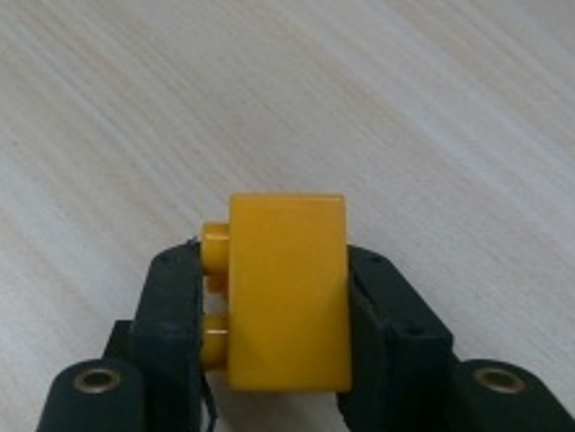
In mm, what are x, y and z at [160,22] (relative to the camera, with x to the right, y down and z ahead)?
(-32, -48, 142)

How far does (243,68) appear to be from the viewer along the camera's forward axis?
139mm

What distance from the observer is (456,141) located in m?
0.138

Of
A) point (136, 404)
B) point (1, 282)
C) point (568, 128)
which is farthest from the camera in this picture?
point (568, 128)

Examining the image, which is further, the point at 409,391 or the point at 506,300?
the point at 506,300

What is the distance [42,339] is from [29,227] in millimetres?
26

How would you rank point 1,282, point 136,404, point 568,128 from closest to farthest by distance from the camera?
point 136,404
point 1,282
point 568,128

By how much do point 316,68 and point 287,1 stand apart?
2.0 cm

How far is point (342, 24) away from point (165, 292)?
93 mm

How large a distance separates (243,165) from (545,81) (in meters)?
0.075

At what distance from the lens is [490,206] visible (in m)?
0.133

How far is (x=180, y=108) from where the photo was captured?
0.442 feet

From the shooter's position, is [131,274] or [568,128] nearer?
[131,274]

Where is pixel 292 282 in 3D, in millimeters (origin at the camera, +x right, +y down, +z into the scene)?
(1, 10, 87)

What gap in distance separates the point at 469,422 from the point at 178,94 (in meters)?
0.099

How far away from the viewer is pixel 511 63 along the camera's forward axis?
0.146m

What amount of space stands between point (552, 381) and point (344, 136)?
6.9cm

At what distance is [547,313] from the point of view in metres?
0.127

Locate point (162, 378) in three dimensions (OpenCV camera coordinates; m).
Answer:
(-0.016, 0.021, 0.071)

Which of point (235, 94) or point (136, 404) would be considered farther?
point (235, 94)

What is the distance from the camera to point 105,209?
0.125 meters

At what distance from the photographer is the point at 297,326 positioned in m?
0.086

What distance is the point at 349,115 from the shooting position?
0.452 feet
